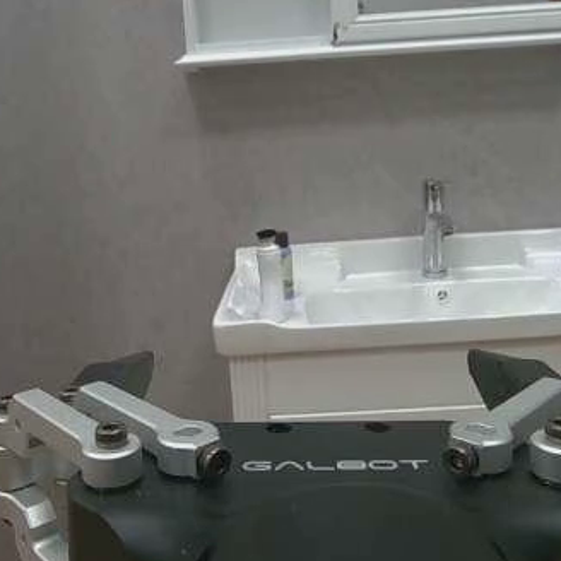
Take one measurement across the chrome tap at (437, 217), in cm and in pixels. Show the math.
True size ≈ 19.1 cm
Edge pixels: (437, 180), (437, 277)
Size in the image = 277 - 180 = 97 px
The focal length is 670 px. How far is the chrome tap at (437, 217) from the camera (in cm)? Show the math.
Depth = focal length · true size / size in the image = 670 · 19.1 / 97 = 131.9 cm
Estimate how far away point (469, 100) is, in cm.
134.5
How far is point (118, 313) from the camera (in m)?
1.40
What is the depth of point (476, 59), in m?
1.33
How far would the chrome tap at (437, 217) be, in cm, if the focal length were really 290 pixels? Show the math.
Depth = focal length · true size / size in the image = 290 · 19.1 / 97 = 57.1 cm
